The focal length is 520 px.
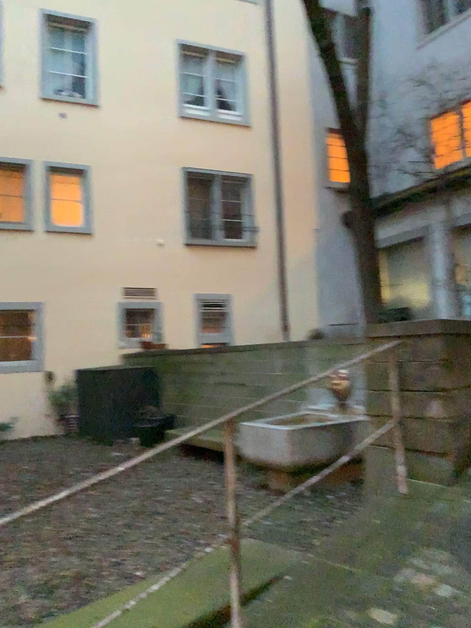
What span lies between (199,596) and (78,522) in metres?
2.22

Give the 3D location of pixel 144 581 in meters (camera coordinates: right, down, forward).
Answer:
(-0.46, 1.42, 2.69)

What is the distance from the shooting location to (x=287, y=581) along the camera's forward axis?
219 cm

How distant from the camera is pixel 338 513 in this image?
3.84 meters

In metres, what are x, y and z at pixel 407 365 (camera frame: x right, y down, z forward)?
(1.00, 0.34, 3.01)

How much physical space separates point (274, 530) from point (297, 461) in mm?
1100

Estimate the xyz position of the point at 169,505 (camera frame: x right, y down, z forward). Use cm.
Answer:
(-57, 172, 453)

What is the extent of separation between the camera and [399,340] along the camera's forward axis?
3035 millimetres

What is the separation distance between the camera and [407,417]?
2973 mm

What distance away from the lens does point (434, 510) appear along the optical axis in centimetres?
249

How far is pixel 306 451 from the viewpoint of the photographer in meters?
4.55

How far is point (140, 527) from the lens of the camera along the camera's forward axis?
4043 millimetres

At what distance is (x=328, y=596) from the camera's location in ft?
6.50

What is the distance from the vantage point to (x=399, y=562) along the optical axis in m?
2.12
